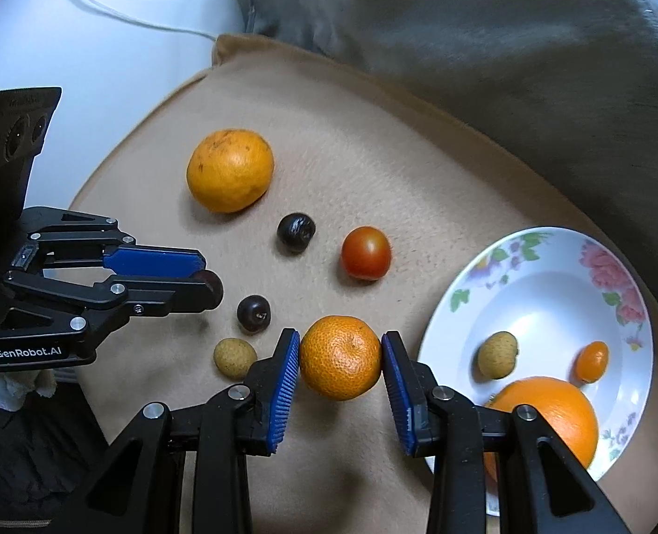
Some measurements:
- How far back from the lens is the floral plate seen at (545, 288) in centimeters? Don't guess: give "can't see it" if it isn't shown.
- Approximately 14 cm.
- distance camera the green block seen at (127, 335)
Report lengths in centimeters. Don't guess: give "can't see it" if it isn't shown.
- can't see it
- Estimate how far point (532, 296) lies from the longan seen at (498, 349) in the physical scene. Report lengths in centimeters. Don't guess: give "can't see it" if it isn't shown.
- 5 cm or so.
- what depth is point (371, 137) at
Report lengths in centimeters.
- That's 22 cm.
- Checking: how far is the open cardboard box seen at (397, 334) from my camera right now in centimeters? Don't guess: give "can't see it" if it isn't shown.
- can't see it
- The mandarin seen at (341, 357) is how far from the camera in centimeters? Don't guess: give "can't see it" if it isn't shown.
- It's 10 cm away.
